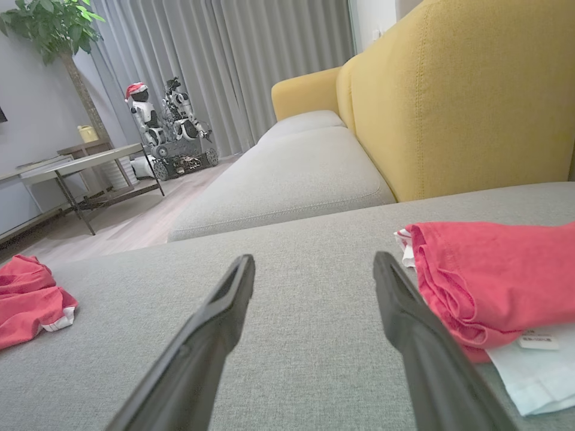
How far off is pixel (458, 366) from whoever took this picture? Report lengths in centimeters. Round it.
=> 6cm.
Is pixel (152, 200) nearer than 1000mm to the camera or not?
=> No.
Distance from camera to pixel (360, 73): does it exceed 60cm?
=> Yes.
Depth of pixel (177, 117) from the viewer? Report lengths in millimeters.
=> 3511mm.
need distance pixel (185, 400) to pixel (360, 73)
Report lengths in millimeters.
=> 1190mm.
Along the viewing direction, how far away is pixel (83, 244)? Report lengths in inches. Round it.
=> 77in.
